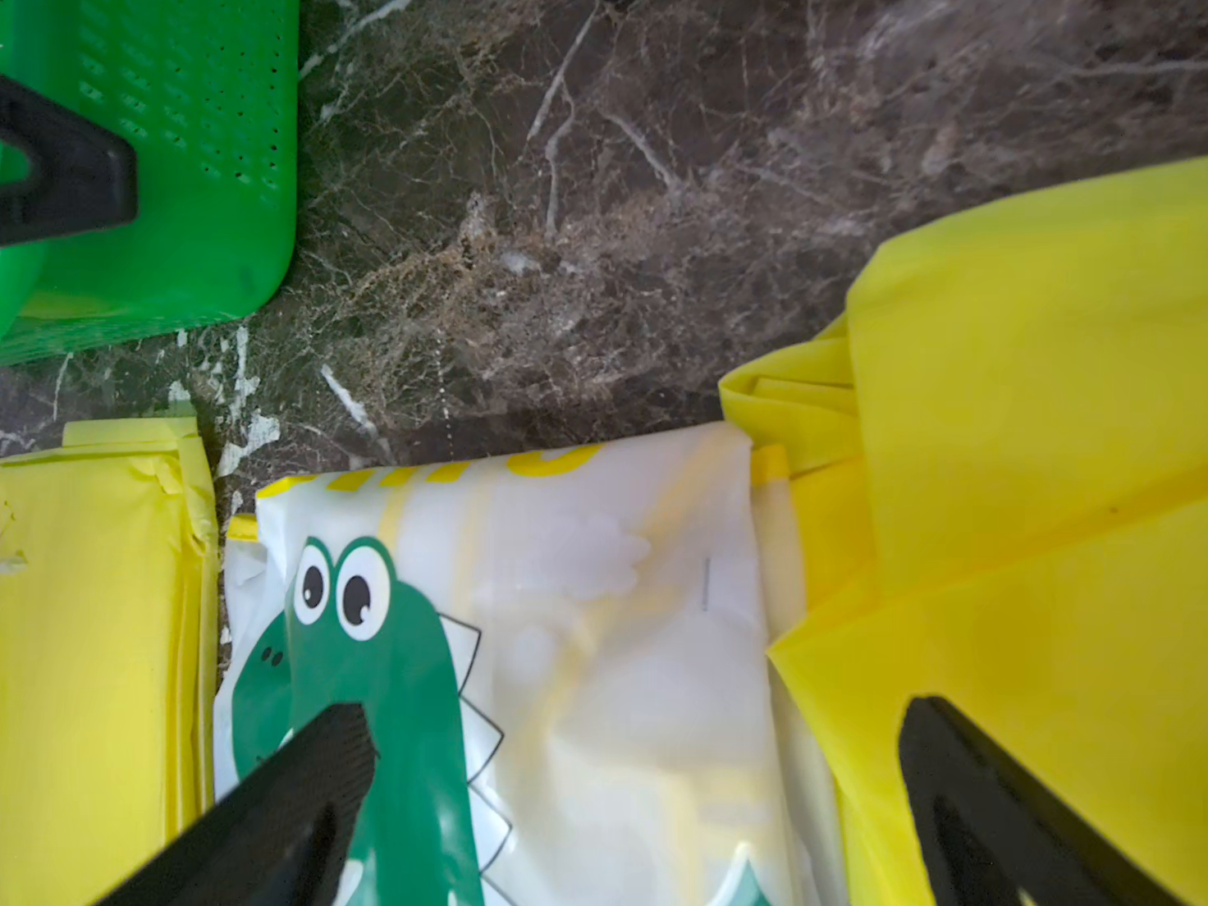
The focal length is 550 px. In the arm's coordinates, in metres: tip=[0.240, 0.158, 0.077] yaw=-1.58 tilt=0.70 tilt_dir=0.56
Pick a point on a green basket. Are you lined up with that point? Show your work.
Green basket: pixel (141, 25)
Going straight down, the gripper lands at: (689, 676)
Error right in the image ≈ -0.174 m
Error up in the image ≈ 0.178 m
Image right, in the arm's axes = (cos(yaw), sin(yaw)) = (cos(-1.58), sin(-1.58)) = (-0.009, -1.000)
Image up, in the arm's axes = (-sin(yaw), cos(yaw)) = (1.000, -0.009)
Move = error right × image right + error up × image up = -0.174 × (-0.009, -1.000) + 0.178 × (1.000, -0.009) = (0.180, 0.172) m
Goal = tip + move = (0.240, 0.158) + (0.180, 0.172) = (0.420, 0.330) m
Length of the move = √(0.180² + 0.172²) = 0.249 m
Lined up (within 0.02 m)? 0.249 ≥ 0.02, so no
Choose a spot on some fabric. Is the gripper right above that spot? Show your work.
Fabric: pixel (1093, 428)
Going straight down, the gripper lands at: (689, 676)
Error right in the image ≈ 0.080 m
Error up in the image ≈ 0.052 m
Image right, in the arm's axes = (cos(yaw), sin(yaw)) = (cos(-1.58), sin(-1.58)) = (-0.009, -1.000)
Image up, in the arm's axes = (-sin(yaw), cos(yaw)) = (1.000, -0.009)
Move = error right × image right + error up × image up = 0.080 × (-0.009, -1.000) + 0.052 × (1.000, -0.009) = (0.051, -0.080) m
Goal = tip + move = (0.240, 0.158) + (0.051, -0.080) = (0.291, 0.078) m
Length of the move = √(0.051² + (-0.080)²) = 0.095 m
Lined up (within 0.02 m)? 0.095 ≥ 0.02, so no
